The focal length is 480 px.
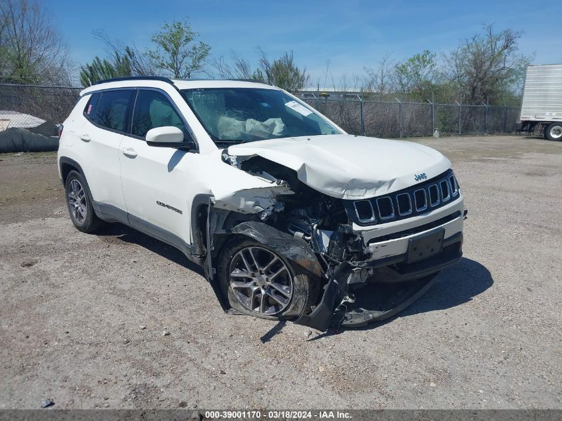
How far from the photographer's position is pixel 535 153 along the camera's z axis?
1827 cm

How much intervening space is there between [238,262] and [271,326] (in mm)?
593

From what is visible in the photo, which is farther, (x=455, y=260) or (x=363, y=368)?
(x=455, y=260)

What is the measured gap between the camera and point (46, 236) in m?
6.27

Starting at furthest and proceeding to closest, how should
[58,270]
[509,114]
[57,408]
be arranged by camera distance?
1. [509,114]
2. [58,270]
3. [57,408]

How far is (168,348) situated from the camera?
3.57 metres

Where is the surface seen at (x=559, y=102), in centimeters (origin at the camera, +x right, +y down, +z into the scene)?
(1503, -587, 2590)

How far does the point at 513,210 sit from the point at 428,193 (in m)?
4.91

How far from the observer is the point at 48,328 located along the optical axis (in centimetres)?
383

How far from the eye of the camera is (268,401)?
297 cm

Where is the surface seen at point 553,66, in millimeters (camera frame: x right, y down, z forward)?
(14810, -7830, 26084)

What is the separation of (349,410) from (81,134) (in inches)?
181

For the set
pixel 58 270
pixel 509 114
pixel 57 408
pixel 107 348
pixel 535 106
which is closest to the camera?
pixel 57 408

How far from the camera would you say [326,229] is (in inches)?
143

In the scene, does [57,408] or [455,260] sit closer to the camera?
[57,408]

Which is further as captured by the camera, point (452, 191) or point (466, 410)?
point (452, 191)

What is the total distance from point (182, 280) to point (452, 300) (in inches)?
103

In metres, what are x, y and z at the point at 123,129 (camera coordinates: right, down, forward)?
(-1.71, -0.88, 5.21)

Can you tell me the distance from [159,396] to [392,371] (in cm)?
155

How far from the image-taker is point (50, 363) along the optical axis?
333 centimetres

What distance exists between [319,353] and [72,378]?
169cm

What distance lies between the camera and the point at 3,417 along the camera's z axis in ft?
9.07

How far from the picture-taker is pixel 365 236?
3.49m
